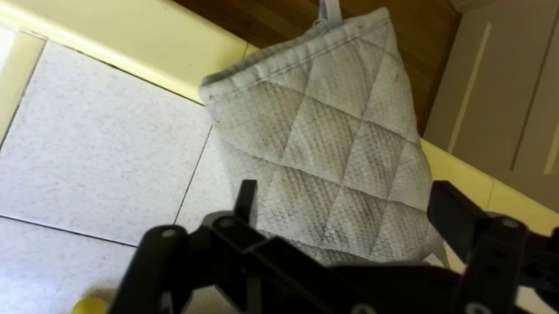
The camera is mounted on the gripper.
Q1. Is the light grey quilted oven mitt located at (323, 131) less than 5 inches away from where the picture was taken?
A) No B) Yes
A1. A)

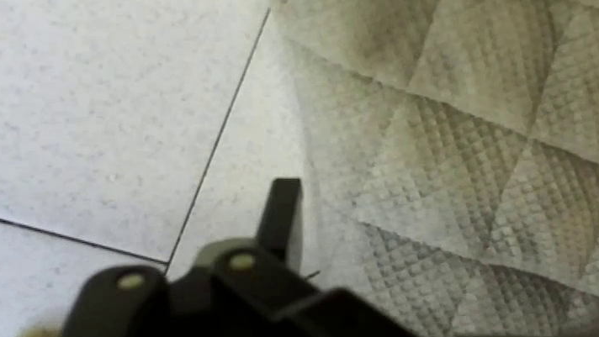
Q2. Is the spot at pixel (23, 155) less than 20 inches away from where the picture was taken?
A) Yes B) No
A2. A)

